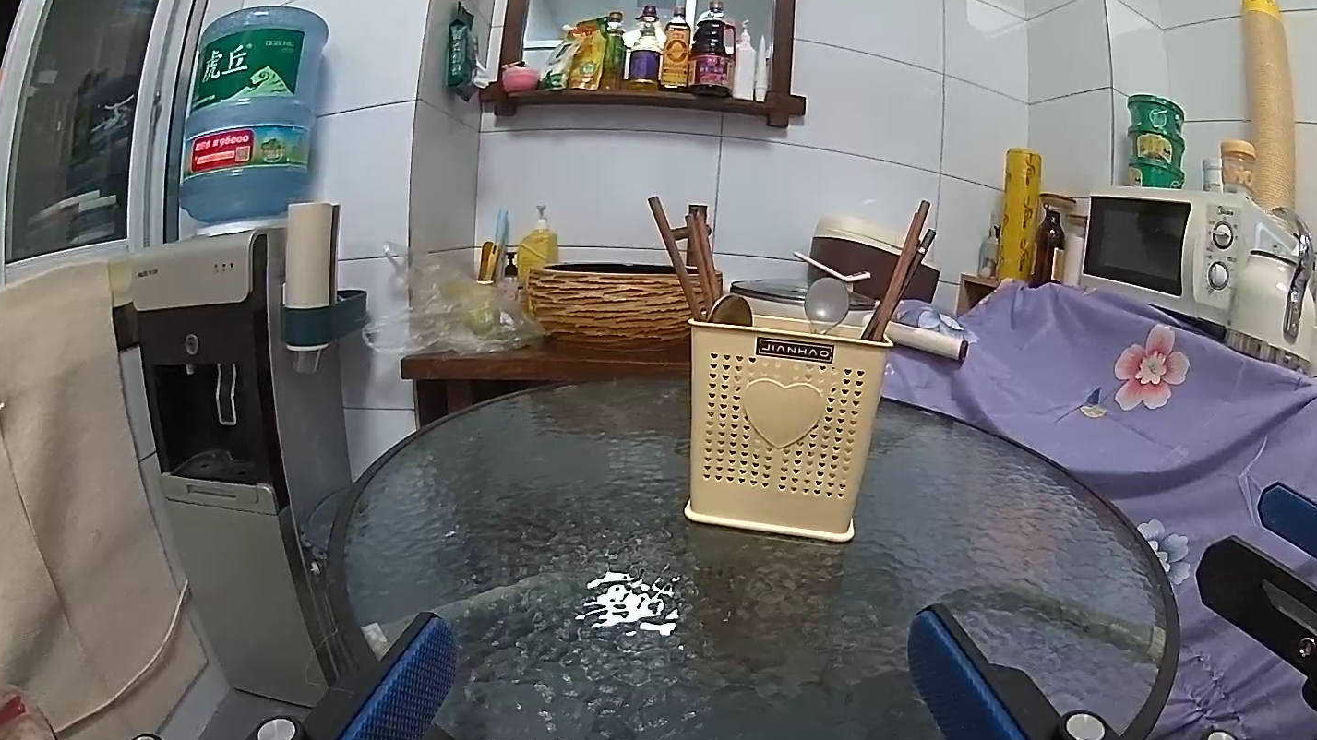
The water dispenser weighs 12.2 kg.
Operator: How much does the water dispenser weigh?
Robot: The water dispenser weighs 12.2 kg.
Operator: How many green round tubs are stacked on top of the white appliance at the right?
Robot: There are three green tubs in the stack.
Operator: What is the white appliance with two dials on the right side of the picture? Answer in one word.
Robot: Microwave
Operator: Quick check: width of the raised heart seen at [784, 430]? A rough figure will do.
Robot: 0.06m
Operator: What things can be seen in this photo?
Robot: In view are a glass-topped table, a cream utensil holder with chopsticks and spoons, a water dispenser with a blue bottle, a microwave, a purple flowered cloth, a basin with a rough brown outside, and a shelf of bottles.
